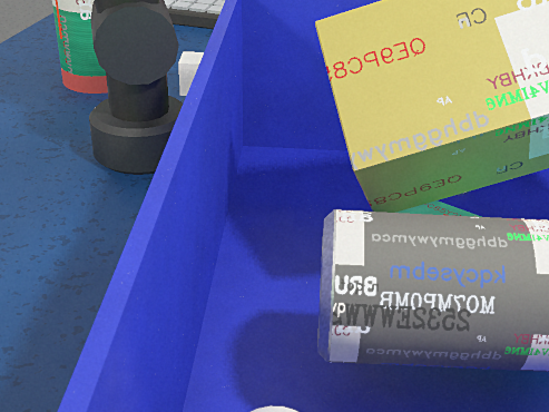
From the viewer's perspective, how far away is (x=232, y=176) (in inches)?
20.61

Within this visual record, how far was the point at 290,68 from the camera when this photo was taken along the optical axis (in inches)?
21.71

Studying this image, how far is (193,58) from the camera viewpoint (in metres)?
0.662

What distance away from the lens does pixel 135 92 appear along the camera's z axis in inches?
20.98

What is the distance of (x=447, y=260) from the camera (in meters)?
0.316

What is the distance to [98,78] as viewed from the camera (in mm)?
661

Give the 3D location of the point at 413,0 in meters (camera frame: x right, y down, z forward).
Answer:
(0.070, -0.103, 0.393)

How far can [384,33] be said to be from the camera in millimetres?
391

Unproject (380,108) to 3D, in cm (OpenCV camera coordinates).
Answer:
(5.1, -4.7, 37.8)

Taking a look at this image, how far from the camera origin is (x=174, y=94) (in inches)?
26.37

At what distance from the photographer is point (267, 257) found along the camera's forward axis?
46.6 centimetres
